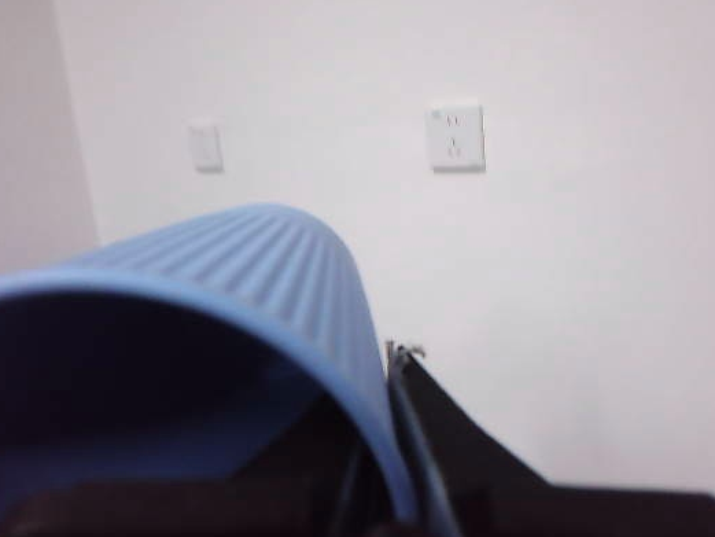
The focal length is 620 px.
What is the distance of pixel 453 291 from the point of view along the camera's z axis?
88.5cm

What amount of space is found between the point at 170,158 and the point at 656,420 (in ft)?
2.763

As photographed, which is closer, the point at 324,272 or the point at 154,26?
the point at 324,272

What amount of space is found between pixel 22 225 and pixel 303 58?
62.5 centimetres

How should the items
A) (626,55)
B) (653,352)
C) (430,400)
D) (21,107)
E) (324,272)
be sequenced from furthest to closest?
1. (21,107)
2. (653,352)
3. (626,55)
4. (324,272)
5. (430,400)

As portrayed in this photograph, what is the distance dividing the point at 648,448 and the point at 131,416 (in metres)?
0.811

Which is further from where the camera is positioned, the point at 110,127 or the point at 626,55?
the point at 110,127

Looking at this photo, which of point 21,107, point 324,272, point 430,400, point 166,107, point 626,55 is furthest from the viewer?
point 21,107

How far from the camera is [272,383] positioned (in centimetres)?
19.4

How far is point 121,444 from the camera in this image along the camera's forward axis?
0.157 meters

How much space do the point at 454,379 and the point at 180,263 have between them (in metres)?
0.858

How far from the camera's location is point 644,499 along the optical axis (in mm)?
58

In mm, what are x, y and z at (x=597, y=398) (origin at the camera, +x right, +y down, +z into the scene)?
(323, 175, 825)

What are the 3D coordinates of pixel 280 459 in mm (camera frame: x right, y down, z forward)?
(-11, 26, 87)

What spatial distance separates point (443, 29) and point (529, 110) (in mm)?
155

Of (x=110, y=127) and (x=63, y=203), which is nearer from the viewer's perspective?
(x=110, y=127)

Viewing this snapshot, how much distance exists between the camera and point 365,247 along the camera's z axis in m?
0.935

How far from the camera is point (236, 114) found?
38.56 inches

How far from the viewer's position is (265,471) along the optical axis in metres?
0.083

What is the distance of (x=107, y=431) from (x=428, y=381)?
0.285ft

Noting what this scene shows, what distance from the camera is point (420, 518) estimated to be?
0.092 m

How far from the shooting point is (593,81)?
0.715 meters

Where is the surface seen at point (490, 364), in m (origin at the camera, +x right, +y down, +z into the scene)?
(0.192, 0.139, 0.888)
